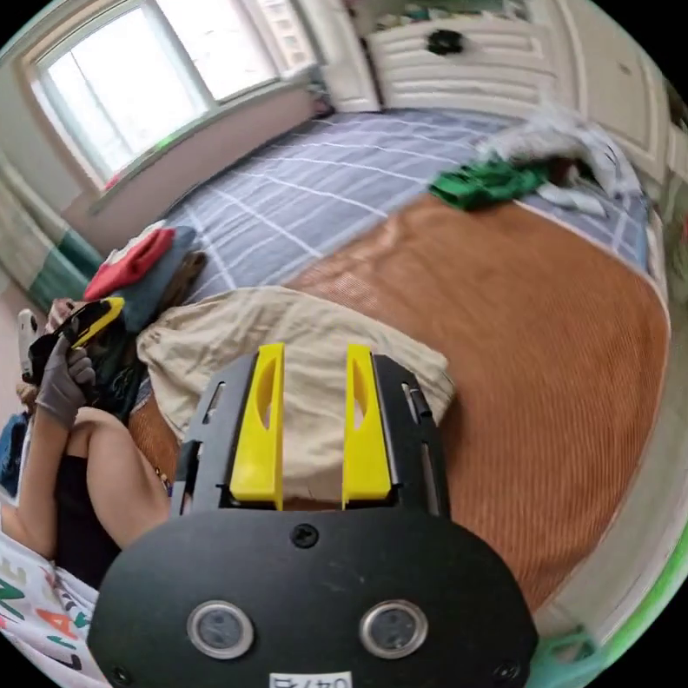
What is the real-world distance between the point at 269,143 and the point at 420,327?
1.798 metres

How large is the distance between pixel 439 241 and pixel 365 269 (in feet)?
0.509

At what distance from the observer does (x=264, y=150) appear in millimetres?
1317

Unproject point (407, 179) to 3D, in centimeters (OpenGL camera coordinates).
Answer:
(18.6, 46.1, -59.3)

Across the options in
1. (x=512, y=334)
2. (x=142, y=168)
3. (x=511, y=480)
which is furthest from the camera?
(x=142, y=168)

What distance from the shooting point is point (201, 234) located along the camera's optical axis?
0.771 metres

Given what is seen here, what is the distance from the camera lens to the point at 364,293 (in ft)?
1.333

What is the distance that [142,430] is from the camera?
0.358 m

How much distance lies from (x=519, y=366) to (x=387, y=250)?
0.308m

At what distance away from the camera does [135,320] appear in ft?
1.367

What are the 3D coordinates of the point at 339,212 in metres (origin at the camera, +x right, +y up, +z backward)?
(-0.008, 0.336, -0.578)

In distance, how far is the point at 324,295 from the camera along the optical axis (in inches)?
16.71

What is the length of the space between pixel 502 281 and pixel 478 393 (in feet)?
0.656

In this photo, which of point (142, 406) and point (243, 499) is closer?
point (243, 499)

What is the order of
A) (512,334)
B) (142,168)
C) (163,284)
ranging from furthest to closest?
(142,168) → (163,284) → (512,334)

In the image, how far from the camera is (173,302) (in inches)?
21.40

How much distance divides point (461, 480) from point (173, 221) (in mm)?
1608

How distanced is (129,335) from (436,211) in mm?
776

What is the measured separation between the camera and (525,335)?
0.291 m

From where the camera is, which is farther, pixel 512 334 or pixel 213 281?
pixel 213 281

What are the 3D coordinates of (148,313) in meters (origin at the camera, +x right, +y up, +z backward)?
(-0.449, 0.076, -0.453)

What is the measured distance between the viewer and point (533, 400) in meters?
0.243
